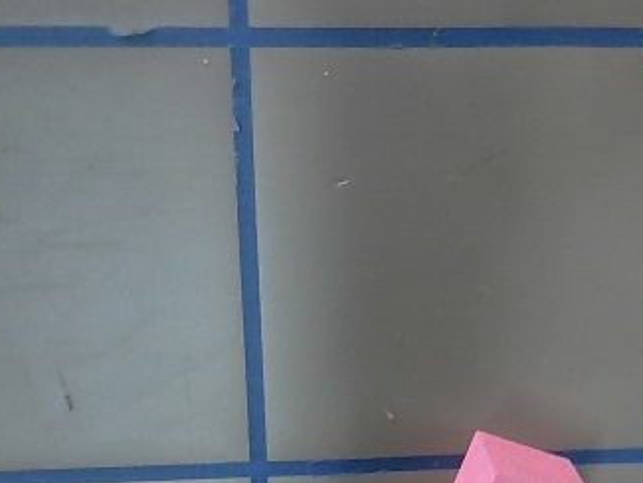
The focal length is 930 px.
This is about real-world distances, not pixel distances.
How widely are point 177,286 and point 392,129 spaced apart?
142mm

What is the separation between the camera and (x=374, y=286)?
0.507m

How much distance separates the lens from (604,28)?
0.482 m

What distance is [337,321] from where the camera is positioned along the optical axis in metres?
0.510

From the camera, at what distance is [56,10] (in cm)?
48.2

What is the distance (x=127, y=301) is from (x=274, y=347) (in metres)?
0.082

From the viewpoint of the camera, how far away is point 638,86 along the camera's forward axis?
0.487 metres

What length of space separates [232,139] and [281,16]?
6.6 centimetres

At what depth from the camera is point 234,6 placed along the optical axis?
0.481 m

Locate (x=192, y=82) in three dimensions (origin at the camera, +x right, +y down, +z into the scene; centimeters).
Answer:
(-6.5, -8.0, 48.8)

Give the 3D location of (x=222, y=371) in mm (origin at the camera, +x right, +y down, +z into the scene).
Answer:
(-55, 72, 515)

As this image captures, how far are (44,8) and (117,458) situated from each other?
241 millimetres

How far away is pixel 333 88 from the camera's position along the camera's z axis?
48.8 cm

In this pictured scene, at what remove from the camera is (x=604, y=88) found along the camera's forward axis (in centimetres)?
48.7

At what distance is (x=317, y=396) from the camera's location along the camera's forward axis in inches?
20.40

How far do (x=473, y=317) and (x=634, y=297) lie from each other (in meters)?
0.091

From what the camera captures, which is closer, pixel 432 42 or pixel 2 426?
pixel 432 42

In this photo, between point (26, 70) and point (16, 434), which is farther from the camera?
point (16, 434)

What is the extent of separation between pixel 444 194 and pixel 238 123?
0.114m

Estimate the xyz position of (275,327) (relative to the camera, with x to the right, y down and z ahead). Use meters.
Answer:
(-0.025, 0.047, 0.511)
